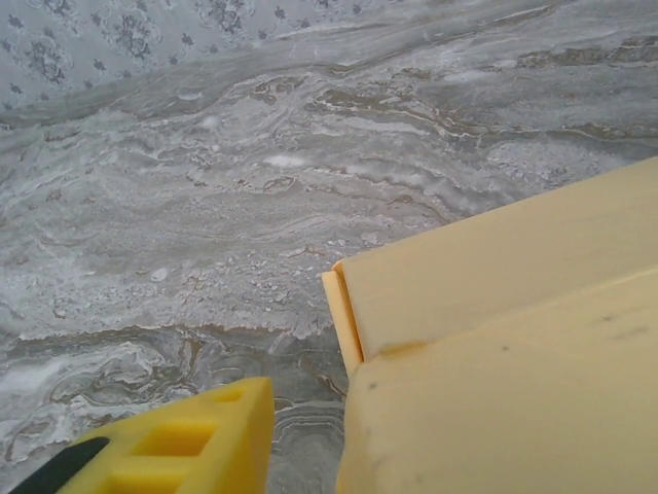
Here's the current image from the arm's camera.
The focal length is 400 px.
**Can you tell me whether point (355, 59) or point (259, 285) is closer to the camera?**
point (259, 285)

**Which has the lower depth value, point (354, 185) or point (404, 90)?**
point (354, 185)

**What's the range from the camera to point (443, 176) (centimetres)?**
24.0

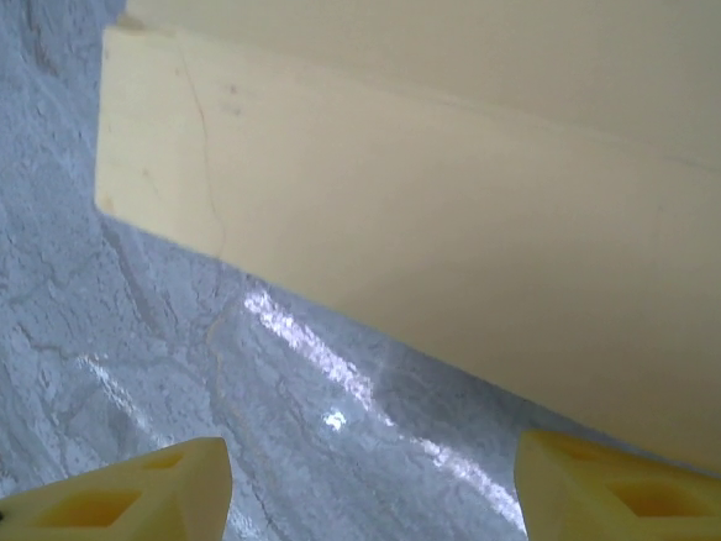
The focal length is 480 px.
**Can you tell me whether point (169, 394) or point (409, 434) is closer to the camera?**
point (409, 434)

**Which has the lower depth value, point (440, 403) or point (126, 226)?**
point (440, 403)

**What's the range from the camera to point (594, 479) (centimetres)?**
7.0

